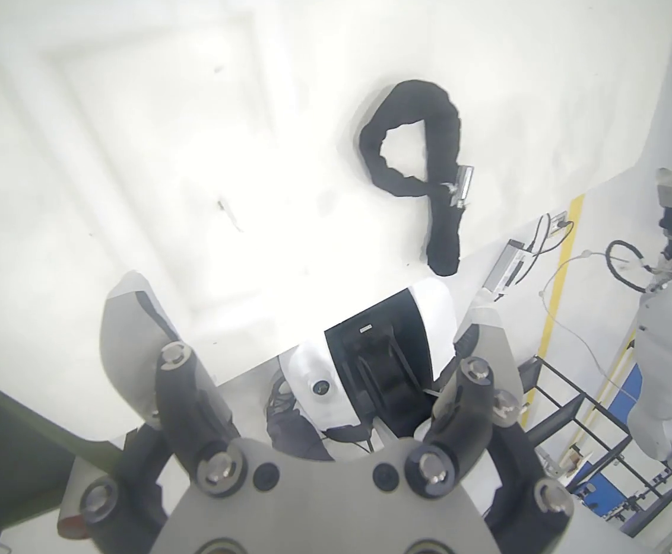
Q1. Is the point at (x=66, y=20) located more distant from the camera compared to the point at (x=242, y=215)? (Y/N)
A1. N

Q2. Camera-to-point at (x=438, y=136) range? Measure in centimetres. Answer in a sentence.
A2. The depth is 28.9 cm.

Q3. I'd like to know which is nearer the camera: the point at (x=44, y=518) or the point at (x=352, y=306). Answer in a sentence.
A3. The nearer one is the point at (x=352, y=306).

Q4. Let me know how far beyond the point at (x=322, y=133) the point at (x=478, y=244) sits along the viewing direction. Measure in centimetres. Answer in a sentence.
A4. The point at (x=478, y=244) is 17.2 cm farther back.

